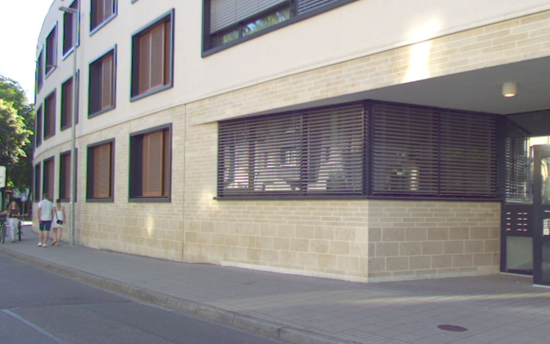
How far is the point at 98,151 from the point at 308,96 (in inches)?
455

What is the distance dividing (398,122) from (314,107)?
1689 mm

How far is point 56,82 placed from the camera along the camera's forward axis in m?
26.1

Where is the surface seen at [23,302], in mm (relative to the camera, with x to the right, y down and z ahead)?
(-5114, 2613, 11789)

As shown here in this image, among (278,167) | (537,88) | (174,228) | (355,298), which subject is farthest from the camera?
(174,228)

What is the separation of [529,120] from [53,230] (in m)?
17.2

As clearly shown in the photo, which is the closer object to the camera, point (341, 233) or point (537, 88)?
point (537, 88)

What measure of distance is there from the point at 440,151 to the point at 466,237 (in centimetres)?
179

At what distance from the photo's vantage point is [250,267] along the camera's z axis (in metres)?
12.1

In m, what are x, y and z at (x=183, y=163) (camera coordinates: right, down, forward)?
(-2.28, -0.19, 14.22)

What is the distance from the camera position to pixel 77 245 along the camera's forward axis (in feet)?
69.9

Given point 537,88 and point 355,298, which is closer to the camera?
point 537,88

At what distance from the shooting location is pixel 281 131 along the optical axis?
11.9 meters

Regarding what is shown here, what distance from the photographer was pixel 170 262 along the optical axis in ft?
47.3

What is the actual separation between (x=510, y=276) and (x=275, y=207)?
5332 mm

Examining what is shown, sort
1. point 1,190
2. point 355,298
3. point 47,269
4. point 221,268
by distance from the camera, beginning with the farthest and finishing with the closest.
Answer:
point 1,190
point 47,269
point 221,268
point 355,298

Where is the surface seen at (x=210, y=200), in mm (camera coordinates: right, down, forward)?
(-1503, 652, 13279)

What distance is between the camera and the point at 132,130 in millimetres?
17025

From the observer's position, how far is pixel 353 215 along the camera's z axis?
1017 centimetres

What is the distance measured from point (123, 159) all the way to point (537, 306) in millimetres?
12750

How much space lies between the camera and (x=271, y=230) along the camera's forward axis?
11721 millimetres

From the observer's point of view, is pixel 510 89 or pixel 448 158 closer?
pixel 510 89

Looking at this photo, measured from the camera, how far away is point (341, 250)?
10.3m
